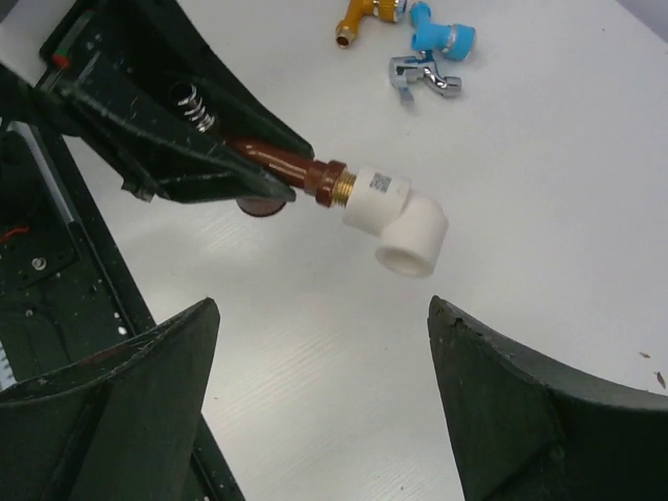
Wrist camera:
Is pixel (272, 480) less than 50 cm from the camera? yep
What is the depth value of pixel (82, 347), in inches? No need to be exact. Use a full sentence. From the lens, pixel (82, 347) is about 16 in away.
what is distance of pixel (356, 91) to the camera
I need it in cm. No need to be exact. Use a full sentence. From the lens, pixel (356, 91) is about 50 cm away.
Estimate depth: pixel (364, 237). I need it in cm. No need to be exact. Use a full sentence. The distance from the camera to pixel (364, 237) is 44 cm.
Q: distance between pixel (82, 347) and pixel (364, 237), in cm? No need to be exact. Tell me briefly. Straight-line distance, pixel (82, 347) to pixel (364, 237): 31 cm.
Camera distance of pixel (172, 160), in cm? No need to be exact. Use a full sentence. The range from the camera to pixel (172, 160) is 22 cm.
